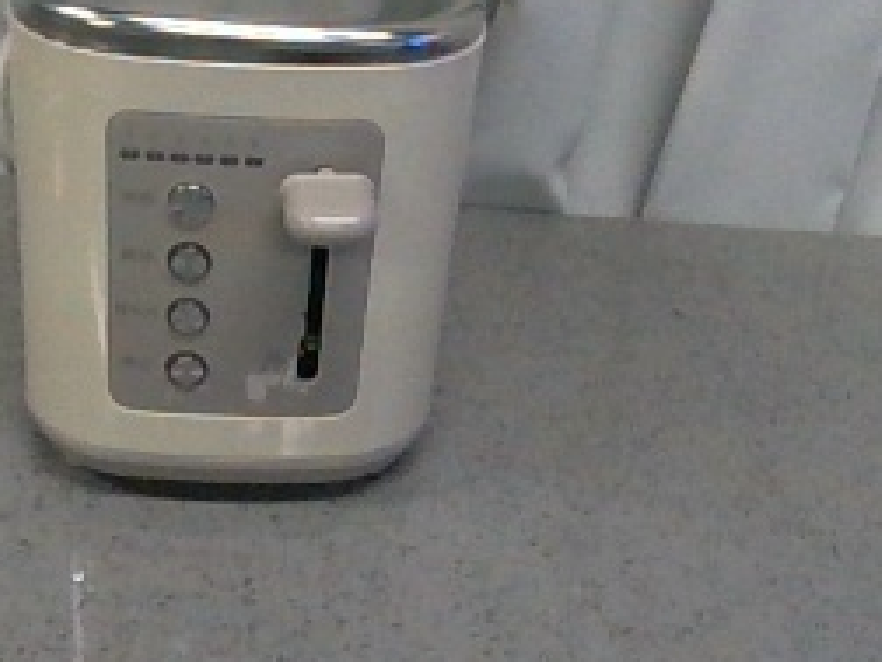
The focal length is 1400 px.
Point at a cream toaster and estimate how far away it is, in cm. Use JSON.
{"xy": [285, 176], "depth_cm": 42.9}
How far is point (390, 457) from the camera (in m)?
0.506
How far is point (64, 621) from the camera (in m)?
0.456
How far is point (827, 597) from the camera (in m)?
0.488
